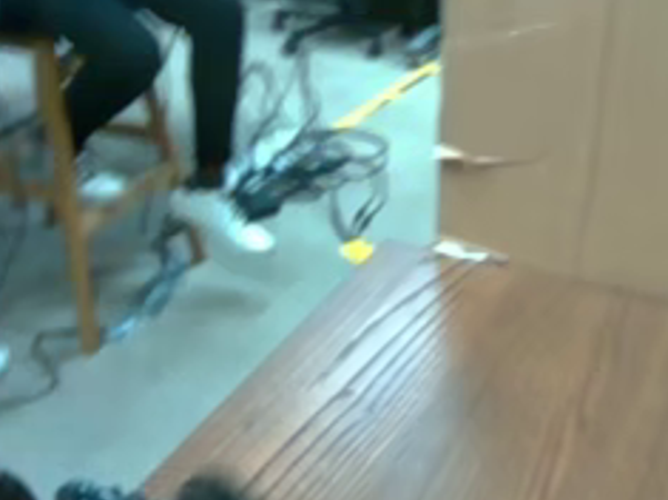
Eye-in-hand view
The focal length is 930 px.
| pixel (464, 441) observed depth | 68 centimeters |
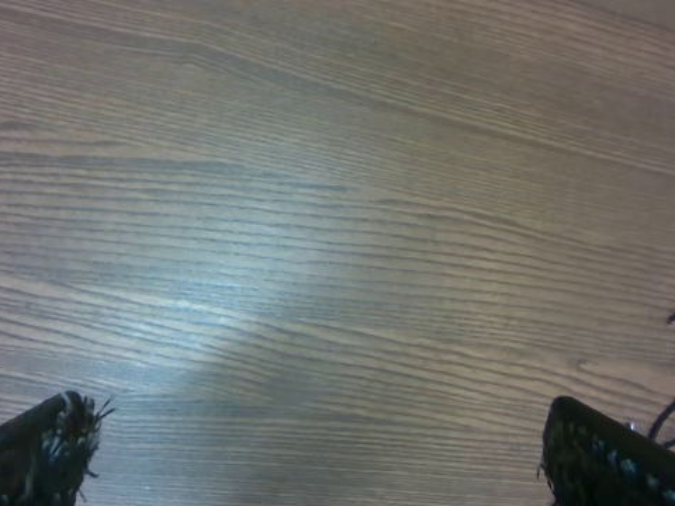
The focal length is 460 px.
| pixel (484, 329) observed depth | 41 centimeters |
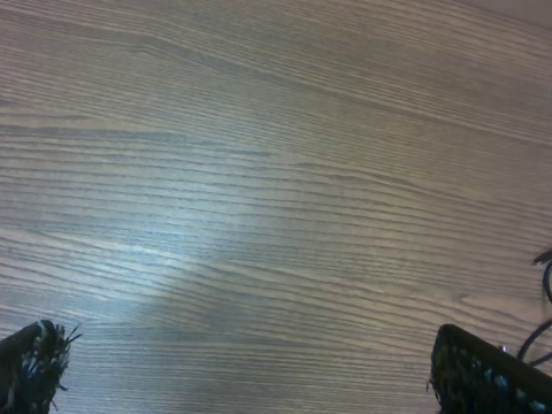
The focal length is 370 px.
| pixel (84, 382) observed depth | 33 centimeters |
